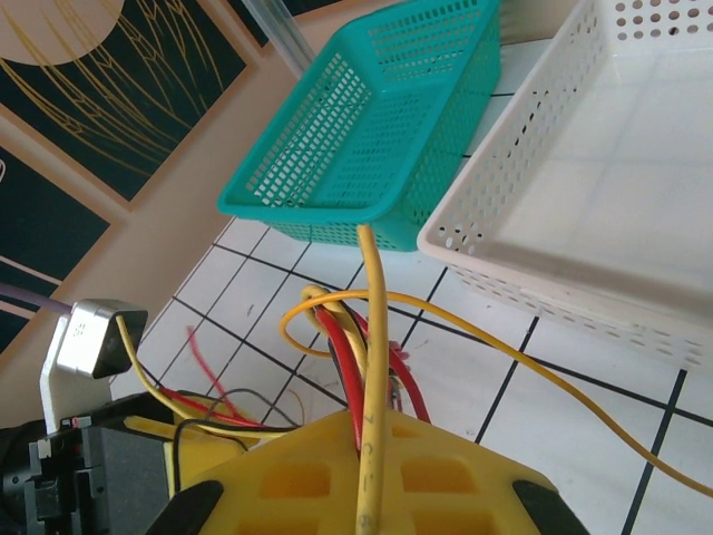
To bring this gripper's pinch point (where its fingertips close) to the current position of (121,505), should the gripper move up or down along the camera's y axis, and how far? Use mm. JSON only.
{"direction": "down", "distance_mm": 78}

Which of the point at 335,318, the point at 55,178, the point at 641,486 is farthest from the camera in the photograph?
the point at 55,178

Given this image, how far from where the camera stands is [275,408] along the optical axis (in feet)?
1.42

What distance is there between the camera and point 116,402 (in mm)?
266

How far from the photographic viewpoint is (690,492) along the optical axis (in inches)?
9.69

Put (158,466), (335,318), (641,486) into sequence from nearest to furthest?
(335,318), (158,466), (641,486)

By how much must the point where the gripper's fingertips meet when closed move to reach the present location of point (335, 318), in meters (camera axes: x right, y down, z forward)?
(-0.007, -0.024, 0.007)

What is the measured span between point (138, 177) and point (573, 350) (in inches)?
24.95

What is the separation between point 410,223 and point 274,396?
0.722 feet

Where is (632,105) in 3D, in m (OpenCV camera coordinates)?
(0.262, -0.158, 0.413)

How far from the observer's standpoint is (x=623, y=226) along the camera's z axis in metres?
0.35

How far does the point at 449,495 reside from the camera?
60 millimetres

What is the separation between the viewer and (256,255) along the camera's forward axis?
0.60 meters

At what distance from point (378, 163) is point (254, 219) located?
194 millimetres

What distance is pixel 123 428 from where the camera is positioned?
0.733 ft

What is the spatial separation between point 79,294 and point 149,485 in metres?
0.54

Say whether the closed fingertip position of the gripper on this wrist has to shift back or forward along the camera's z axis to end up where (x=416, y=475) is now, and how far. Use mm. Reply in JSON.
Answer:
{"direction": "back", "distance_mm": 23}

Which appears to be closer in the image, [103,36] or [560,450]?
[560,450]

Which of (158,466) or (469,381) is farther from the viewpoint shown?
(469,381)

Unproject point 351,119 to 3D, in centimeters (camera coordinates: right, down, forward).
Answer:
(-0.7, -22.2, 64.1)

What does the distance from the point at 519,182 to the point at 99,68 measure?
1.906 ft

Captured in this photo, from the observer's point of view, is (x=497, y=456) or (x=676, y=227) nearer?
(x=497, y=456)

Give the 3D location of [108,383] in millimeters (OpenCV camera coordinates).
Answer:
(-153, 69, 270)

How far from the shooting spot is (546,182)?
415 millimetres

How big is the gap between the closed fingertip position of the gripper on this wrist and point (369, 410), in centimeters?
2.8

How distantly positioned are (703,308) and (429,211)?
23.7cm

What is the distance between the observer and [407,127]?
1.913 ft
